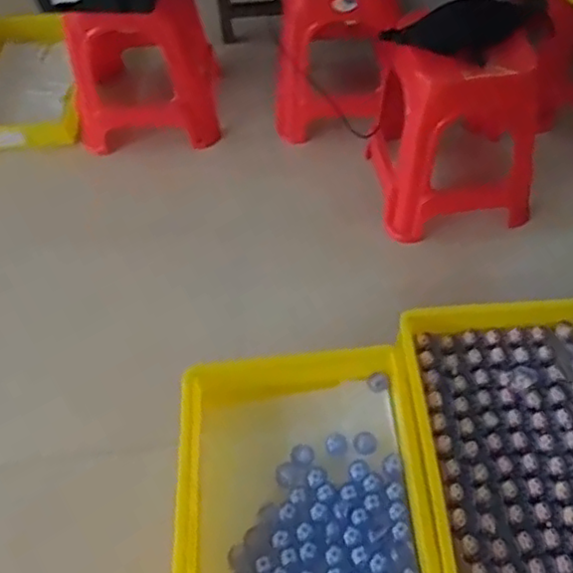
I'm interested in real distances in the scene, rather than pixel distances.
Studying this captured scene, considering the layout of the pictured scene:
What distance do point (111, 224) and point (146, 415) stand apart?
1.827 feet

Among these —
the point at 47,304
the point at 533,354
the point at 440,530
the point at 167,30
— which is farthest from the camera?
the point at 47,304

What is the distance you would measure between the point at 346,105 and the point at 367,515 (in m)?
1.08

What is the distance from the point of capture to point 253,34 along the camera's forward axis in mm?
2210

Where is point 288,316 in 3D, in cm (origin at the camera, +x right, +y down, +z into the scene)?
(1.1, 8.8, 201.7)

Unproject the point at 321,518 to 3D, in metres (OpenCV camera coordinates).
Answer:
(0.064, 0.395, 1.181)

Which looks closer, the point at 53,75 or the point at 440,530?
the point at 440,530

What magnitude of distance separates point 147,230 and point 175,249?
9.8 cm

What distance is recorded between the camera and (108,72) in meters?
2.10

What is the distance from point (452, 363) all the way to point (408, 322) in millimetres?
116

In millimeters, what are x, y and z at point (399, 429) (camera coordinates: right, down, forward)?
(209, 260, 1229)

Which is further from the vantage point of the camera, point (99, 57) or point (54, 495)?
point (99, 57)

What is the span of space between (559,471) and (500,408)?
14.6 centimetres

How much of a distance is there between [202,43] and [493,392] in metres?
1.37

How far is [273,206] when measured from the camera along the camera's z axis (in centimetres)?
198.3

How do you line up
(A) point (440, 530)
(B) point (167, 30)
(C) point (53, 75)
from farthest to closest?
(C) point (53, 75), (B) point (167, 30), (A) point (440, 530)

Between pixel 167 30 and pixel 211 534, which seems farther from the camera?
pixel 167 30

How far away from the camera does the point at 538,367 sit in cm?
128.7

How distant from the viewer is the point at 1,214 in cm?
193.6

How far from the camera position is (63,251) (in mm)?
1963

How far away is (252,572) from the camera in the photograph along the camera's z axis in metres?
1.15

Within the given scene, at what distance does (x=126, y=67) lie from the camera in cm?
211.0

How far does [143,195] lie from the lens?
78.62 inches
